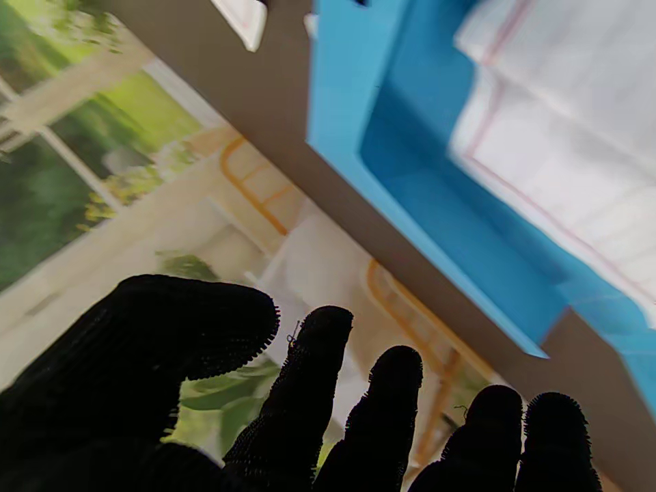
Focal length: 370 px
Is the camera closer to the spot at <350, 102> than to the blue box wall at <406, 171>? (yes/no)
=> yes
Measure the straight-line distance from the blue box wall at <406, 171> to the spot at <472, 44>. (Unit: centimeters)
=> 12.1cm
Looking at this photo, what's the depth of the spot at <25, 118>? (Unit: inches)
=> 22.3in
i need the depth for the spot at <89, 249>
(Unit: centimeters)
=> 49.2cm
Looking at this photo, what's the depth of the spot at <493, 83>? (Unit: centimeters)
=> 20.1cm
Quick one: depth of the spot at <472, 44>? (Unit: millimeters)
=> 157mm
